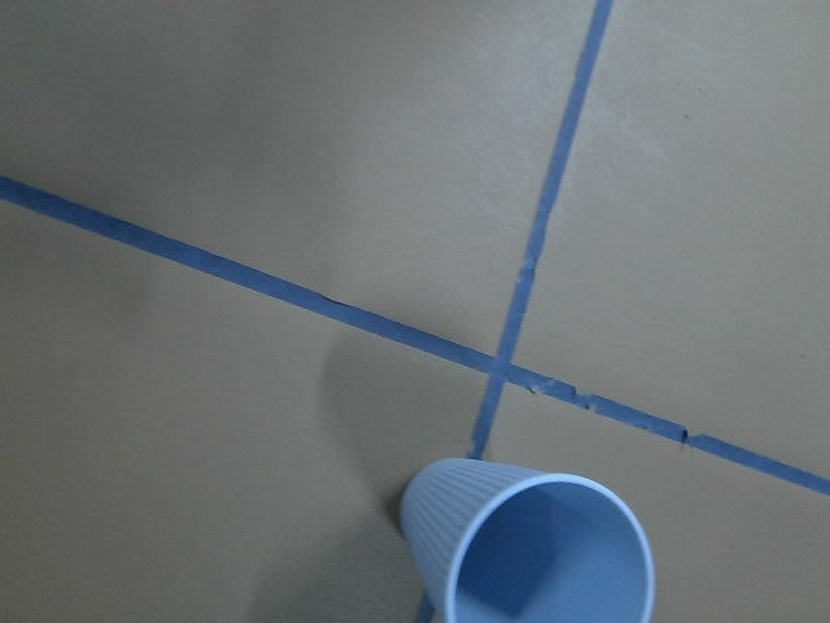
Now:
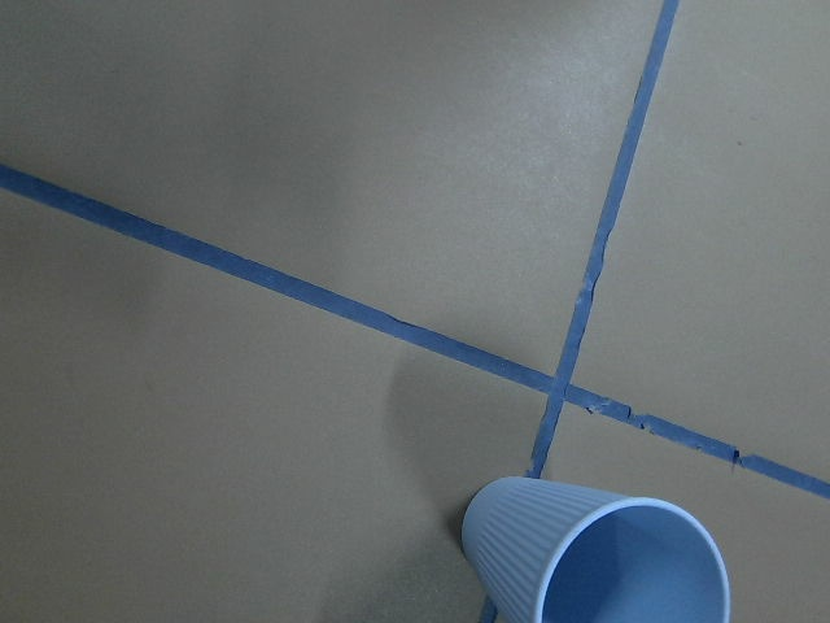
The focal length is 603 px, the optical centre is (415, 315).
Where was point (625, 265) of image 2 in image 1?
[568, 242]
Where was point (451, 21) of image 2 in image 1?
out of view
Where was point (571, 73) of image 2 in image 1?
[509, 46]
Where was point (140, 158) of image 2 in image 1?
[55, 137]
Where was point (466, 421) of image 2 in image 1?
[403, 402]
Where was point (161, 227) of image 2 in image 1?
[78, 208]
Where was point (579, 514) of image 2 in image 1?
[494, 491]
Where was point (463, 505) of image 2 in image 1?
[401, 487]
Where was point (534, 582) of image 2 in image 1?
[448, 559]
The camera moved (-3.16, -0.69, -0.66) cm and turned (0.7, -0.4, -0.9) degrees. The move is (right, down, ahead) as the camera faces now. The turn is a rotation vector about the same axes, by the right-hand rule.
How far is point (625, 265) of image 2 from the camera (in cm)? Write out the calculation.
Match in image 1: (568, 242)
Lens distortion: small
Without the rotation = (568, 242) rotated by (-0.7, 0.4, 0.9) degrees = (573, 252)
Parallax in x = 573 - 625 = -52 px
Pixels from centre = 573 - 415 = 158 px
Depth = (focal length * move right - pixels from centre * move ahead) / parallax = (603 * (-3.16) - 158 * (-0.66)) / (-52) = (-1905.48 - (-104.28)) / (-52) = -1801.2 / (-52) = 34.6 cm
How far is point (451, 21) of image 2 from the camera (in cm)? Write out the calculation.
Match in image 1: out of view, so can't triangulate
Depth by eye: about 32.7 cm
